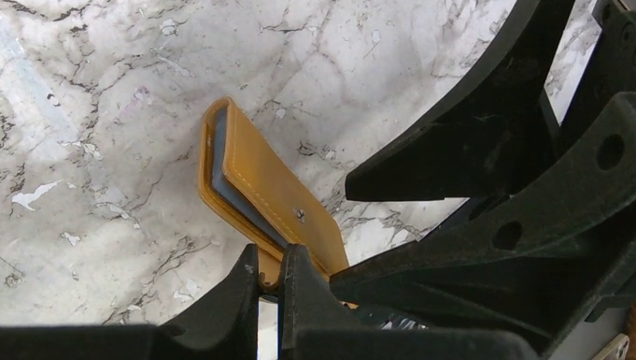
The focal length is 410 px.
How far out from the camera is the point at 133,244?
20.0 cm

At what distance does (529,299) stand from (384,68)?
17.7 centimetres

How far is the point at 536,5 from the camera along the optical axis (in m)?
0.14

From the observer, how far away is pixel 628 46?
0.11 m

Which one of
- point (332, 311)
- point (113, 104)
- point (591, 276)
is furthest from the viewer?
point (113, 104)

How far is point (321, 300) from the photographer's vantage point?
0.09 m

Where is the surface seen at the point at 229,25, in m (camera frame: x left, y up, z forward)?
(0.045, 0.078, 0.207)

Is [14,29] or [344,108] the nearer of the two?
[14,29]

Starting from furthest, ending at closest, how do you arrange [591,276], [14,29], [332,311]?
[14,29], [591,276], [332,311]

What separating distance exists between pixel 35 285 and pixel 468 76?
0.21 meters

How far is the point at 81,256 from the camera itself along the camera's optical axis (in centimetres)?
18.7

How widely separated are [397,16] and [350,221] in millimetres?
138

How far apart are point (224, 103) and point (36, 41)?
0.08 metres

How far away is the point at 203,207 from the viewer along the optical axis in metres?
0.22

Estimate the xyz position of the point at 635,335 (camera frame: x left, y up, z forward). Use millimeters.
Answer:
(-521, -256, 677)

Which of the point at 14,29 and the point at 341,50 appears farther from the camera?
the point at 341,50

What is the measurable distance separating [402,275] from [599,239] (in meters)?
0.06

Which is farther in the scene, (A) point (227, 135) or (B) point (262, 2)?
(B) point (262, 2)

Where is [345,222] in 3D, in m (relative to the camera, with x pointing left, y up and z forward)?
(-0.018, -0.029, 0.282)

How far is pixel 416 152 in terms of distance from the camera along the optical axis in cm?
18.5

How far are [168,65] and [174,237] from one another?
0.289 feet

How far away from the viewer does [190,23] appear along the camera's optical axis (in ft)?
0.64

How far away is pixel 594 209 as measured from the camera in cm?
9.3
